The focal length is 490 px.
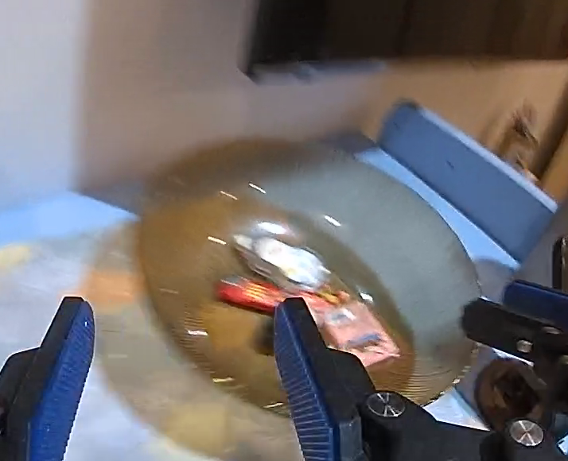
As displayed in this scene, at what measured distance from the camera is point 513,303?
0.243 m

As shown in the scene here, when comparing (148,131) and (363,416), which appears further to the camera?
(148,131)

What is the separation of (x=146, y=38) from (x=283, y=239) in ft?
0.689

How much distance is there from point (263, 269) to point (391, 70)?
0.407 metres

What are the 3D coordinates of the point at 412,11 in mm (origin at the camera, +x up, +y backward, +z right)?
(203, -426, 132)

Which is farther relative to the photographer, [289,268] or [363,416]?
[289,268]

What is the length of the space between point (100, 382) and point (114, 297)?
0.073m

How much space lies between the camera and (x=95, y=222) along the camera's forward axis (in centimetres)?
40.5

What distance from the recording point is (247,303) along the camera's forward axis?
0.376 m

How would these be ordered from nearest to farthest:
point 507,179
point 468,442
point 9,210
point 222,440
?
point 468,442, point 222,440, point 9,210, point 507,179

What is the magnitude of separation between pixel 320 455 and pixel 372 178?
38.4 centimetres

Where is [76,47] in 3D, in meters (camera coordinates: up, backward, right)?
(0.144, -0.338, -0.159)

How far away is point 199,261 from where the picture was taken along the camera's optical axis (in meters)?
0.384

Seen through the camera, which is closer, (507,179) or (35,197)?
(35,197)

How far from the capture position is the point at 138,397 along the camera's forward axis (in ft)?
0.967

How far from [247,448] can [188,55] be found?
33.1 centimetres

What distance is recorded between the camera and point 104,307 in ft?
1.102

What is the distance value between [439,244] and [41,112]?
353 mm

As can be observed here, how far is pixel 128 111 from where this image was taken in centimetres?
41.5

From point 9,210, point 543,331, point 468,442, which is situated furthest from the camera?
point 9,210

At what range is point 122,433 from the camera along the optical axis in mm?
272

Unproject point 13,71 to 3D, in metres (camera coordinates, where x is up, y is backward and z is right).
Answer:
(0.119, -0.314, -0.201)

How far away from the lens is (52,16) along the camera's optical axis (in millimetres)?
307
